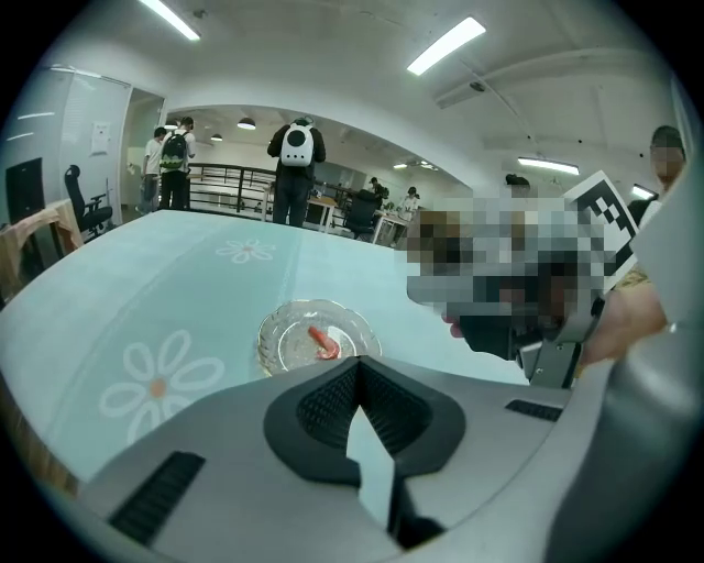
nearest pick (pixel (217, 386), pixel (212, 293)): pixel (217, 386)
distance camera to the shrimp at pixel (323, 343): 218mm
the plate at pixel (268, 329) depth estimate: 200mm
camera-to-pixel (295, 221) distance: 1914mm
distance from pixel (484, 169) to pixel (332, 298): 5123mm
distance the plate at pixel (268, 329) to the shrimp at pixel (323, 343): 76mm
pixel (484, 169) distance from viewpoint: 3062mm
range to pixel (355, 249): 641mm
